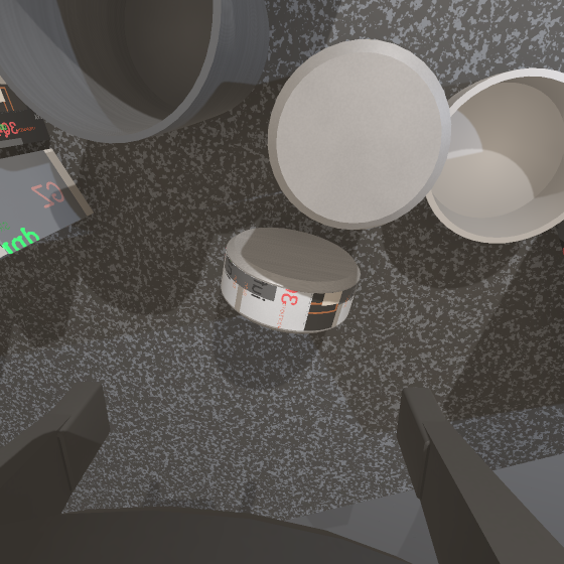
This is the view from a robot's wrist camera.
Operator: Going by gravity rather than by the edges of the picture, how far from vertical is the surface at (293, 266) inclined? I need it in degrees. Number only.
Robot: 0
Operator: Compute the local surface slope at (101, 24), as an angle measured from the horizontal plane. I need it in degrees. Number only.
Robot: 88
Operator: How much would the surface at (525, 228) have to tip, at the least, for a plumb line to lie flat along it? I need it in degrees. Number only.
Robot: 4
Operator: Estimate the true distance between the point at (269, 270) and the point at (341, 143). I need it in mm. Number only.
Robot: 91
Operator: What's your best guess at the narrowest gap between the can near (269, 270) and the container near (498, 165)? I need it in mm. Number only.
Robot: 54
